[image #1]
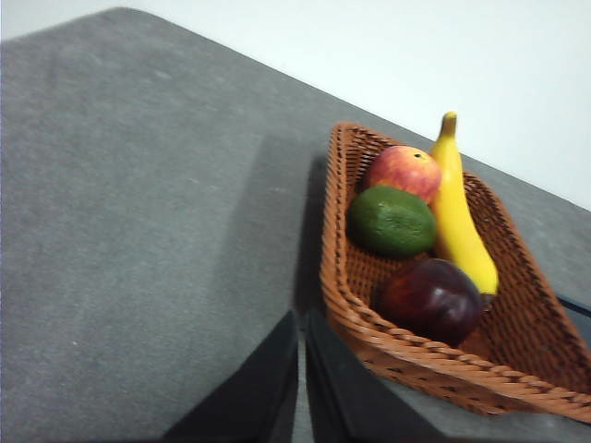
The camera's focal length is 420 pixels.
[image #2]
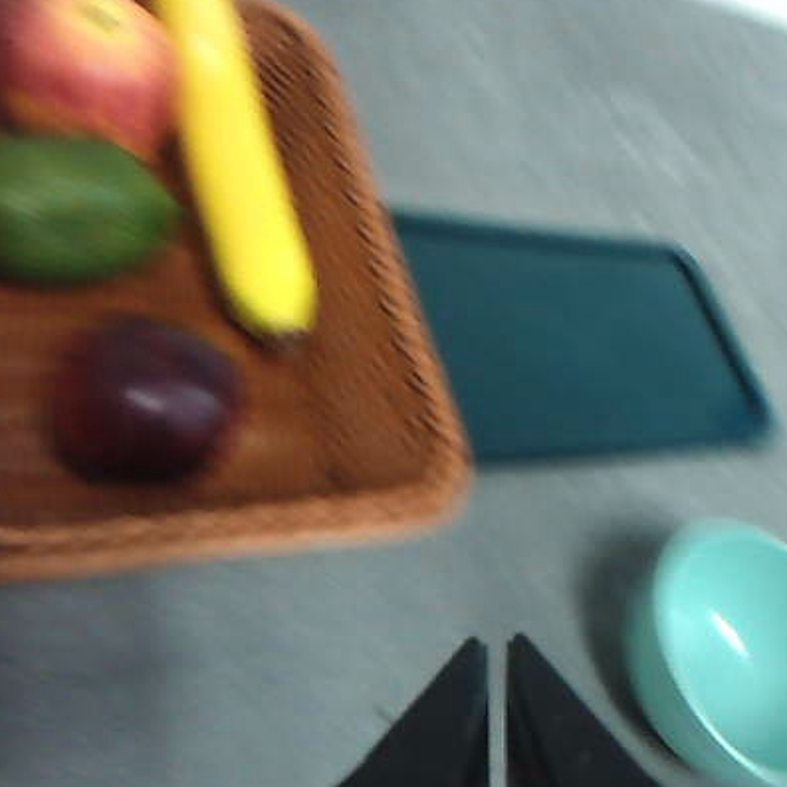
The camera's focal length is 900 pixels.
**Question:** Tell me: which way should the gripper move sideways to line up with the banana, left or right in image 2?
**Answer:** left

